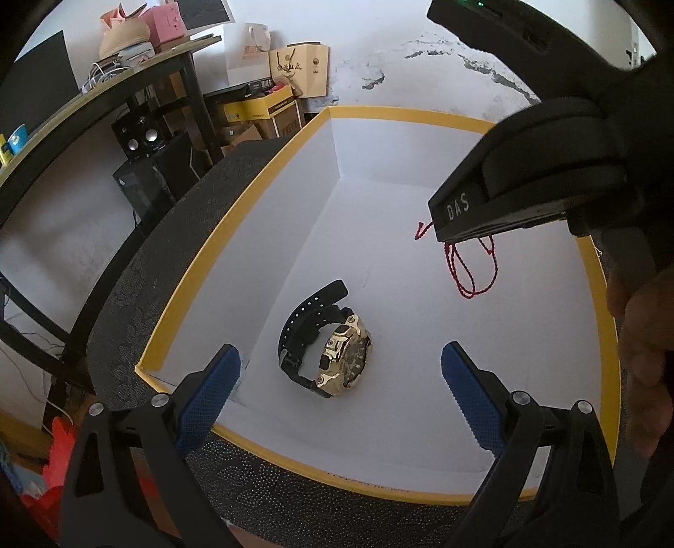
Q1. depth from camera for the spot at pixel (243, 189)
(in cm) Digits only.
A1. 36

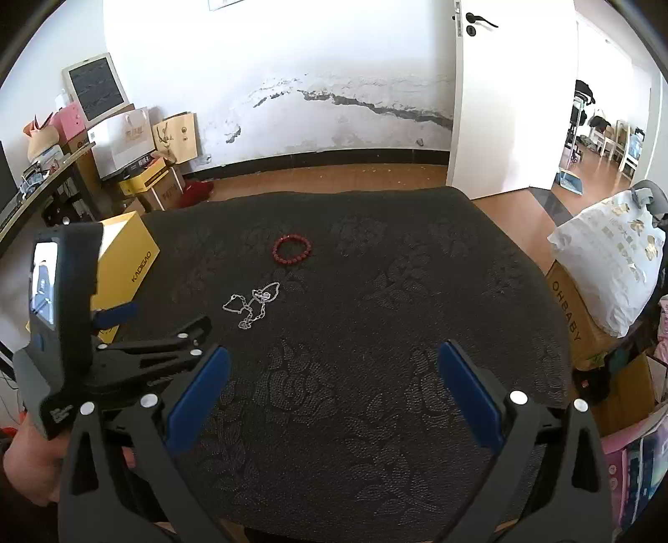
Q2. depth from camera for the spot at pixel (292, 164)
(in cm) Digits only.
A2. 160

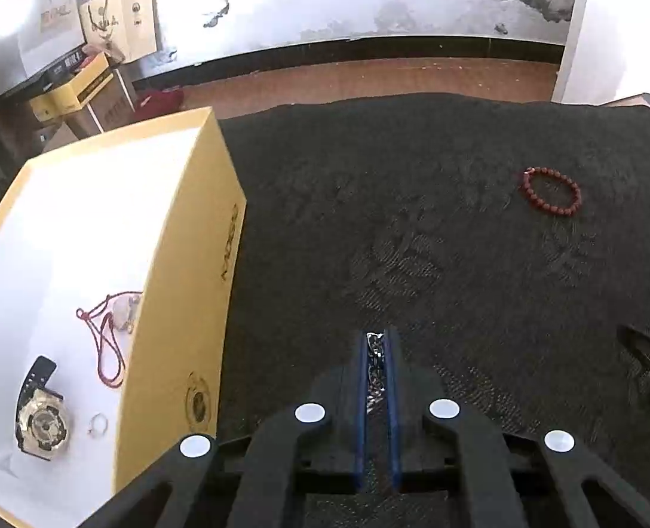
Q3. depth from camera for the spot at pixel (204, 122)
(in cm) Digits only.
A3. 24

